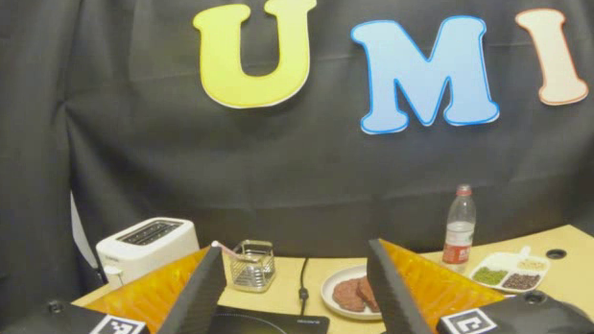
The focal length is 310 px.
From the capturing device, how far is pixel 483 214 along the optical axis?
2.293 feet

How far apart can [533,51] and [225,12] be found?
0.89m

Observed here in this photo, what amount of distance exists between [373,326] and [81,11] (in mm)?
1412

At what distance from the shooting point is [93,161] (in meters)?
0.86

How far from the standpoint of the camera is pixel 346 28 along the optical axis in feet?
2.31

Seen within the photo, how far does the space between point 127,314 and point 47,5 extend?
121.7 cm

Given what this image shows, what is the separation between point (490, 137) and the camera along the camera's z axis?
0.67 meters

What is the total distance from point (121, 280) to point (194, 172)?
41.5 centimetres

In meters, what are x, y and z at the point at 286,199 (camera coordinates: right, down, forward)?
(-0.027, 0.097, 0.800)

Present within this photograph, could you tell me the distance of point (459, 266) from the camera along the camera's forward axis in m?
0.59

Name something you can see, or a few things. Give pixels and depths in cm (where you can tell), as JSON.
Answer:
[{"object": "white toaster", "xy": [147, 247], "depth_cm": 53.9}, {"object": "small wire basket", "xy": [252, 265]}, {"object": "clear plastic bottle", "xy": [459, 226]}, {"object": "light wooden table", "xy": [585, 263]}]

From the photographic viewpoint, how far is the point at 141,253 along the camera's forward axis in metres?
0.51

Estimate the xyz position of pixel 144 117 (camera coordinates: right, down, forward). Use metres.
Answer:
(-0.454, -0.152, 0.820)

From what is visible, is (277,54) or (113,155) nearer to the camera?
(277,54)

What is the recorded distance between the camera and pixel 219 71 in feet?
2.52

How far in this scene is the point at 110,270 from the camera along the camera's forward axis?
499 mm

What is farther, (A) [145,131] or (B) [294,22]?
(A) [145,131]
